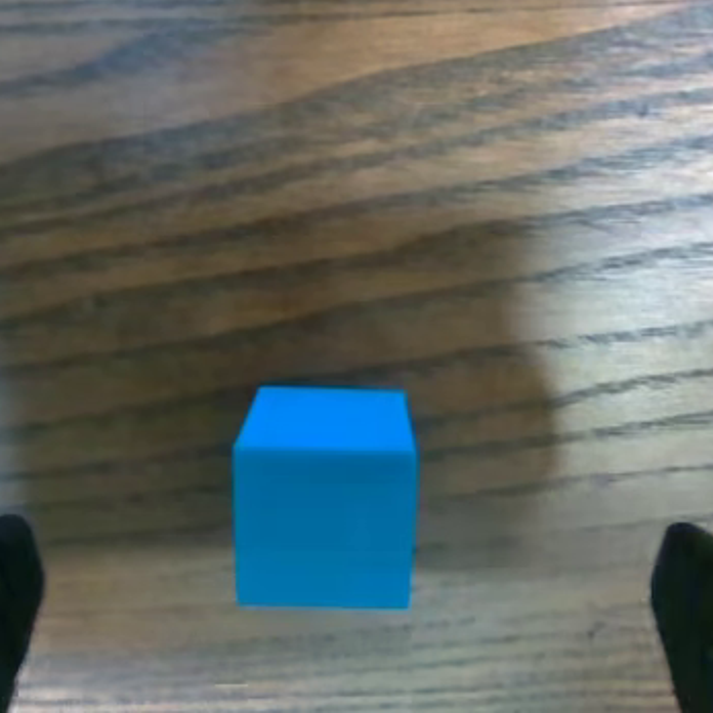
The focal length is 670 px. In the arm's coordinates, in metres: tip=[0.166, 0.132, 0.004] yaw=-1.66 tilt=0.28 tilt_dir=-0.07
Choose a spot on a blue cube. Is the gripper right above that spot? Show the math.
Blue cube: pixel (322, 496)
Going straight down, the gripper lands at: (345, 557)
Offset right in the image ≈ -0.003 m
Offset up in the image ≈ 0.011 m
Image right, in the arm's axes = (cos(yaw), sin(yaw)) = (cos(-1.66), sin(-1.66)) = (-0.089, -0.996)
Image up, in the arm's axes = (-sin(yaw), cos(yaw)) = (0.996, -0.089)
Move = offset right * image right + offset up * image up = -0.003 * (-0.089, -0.996) + 0.011 * (0.996, -0.089) = (0.011, 0.002) m
New position = tip + move = (0.166, 0.132) + (0.011, 0.002) = (0.177, 0.134) m
Distance to move = sqrt(0.011^2 + 0.002^2) = 0.011 m
Lined up (within 0.02 m)? 0.011 < 0.02, so yes
